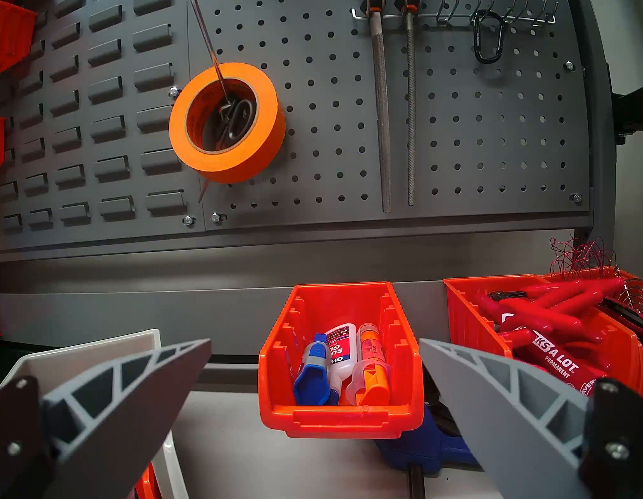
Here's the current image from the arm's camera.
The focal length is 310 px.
[INFO] foreground pick, pixel 466,279 vs the small orange-red bin located at 341,357: small orange-red bin located at 341,357
[INFO] range offset pixel 465,46 behind pixel 510,324 (mm): 89
[INFO] Euclidean distance the small orange-red bin located at 341,357 to pixel 570,188 (mm): 320
[INFO] pixel 240,476 range from camera (mm): 266
[INFO] direct distance pixel 240,476–pixel 349,96 (mm): 402
[INFO] measured depth of pixel 145,171 (mm): 361
